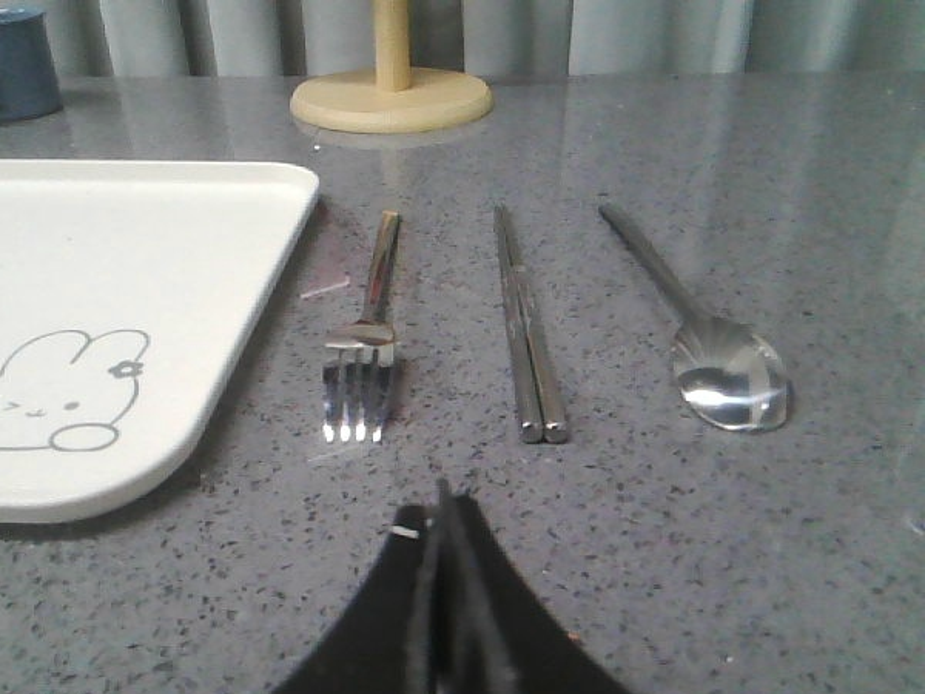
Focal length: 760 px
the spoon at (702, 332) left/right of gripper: right
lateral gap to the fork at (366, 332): left: 2.4 centimeters
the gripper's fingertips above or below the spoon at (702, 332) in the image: below
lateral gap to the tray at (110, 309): left: 13.0 centimeters
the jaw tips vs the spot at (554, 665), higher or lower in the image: higher
